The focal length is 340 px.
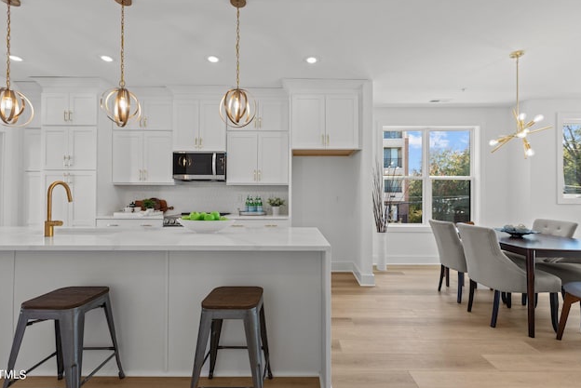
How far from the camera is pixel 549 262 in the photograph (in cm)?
350

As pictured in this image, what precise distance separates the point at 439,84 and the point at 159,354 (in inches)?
174

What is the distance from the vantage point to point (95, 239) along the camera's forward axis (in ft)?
7.06

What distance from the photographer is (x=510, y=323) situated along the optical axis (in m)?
3.14

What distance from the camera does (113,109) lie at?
466 centimetres

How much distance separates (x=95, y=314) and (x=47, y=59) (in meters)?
3.06

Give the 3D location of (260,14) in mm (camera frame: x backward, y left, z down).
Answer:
(-2801, 247, -1474)

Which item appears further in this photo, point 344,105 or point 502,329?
point 344,105

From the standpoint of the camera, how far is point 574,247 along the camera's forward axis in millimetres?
2882

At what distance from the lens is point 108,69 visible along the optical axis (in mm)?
4026

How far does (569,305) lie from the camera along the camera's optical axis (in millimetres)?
2737

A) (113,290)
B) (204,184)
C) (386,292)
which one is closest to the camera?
(113,290)

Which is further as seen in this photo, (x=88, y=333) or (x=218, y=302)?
(x=88, y=333)

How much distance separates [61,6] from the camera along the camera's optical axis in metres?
2.68

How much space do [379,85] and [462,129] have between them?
2.03 meters

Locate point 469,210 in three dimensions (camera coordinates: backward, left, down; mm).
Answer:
(-5713, -3016, 282)

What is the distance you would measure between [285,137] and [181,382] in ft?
10.8

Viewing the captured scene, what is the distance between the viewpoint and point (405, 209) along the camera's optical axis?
5703 millimetres

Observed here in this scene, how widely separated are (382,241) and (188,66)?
11.9ft

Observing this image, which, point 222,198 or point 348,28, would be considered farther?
point 222,198

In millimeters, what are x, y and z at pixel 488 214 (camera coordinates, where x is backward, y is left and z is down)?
(-5508, -3211, 332)

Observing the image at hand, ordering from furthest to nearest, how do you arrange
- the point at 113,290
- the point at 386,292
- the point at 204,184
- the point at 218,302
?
1. the point at 204,184
2. the point at 386,292
3. the point at 113,290
4. the point at 218,302

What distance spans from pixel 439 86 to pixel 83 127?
15.5ft
